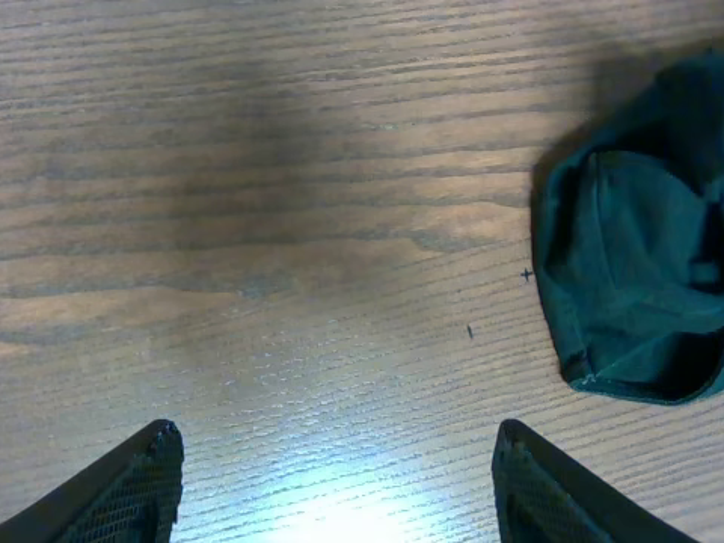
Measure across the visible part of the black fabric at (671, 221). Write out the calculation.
Actual size ≈ 14.2 cm
Edge pixels: (671, 67), (671, 403)
Size in the image = 403 - 67 = 336 px
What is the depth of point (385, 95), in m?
0.230
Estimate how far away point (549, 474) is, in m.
0.072
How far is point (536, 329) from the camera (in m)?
0.224
